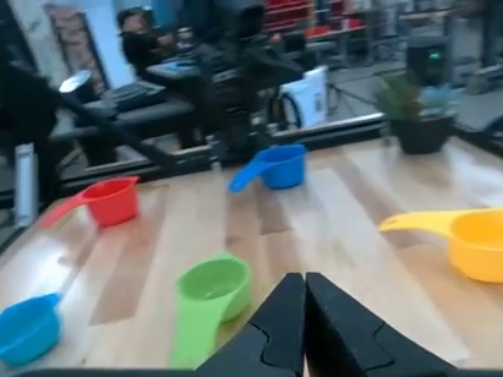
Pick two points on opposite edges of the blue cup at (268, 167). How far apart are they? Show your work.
True span ≈ 9.9 cm
Opposite edges: (241, 169), (305, 166)
Span in pixels = sqrt((305 - 241)^2 + (169 - 166)^2) = 64 px
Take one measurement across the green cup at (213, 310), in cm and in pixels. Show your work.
True span ≈ 5.4 cm
Opposite edges: (176, 309), (240, 312)
Span in pixels = sqrt((240 - 176)^2 + (312 - 309)^2) = 64 px
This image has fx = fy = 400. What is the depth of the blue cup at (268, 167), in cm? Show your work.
Depth = focal length * true span / span in pixels = 400 * 9.9 / 64 = 61.9 cm
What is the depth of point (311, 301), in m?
0.09
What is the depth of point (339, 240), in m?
0.45
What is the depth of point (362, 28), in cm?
471.5
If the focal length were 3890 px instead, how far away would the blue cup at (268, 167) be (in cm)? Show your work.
Depth = focal length * true span / span in pixels = 3890 * 9.9 / 64 = 601.7 cm
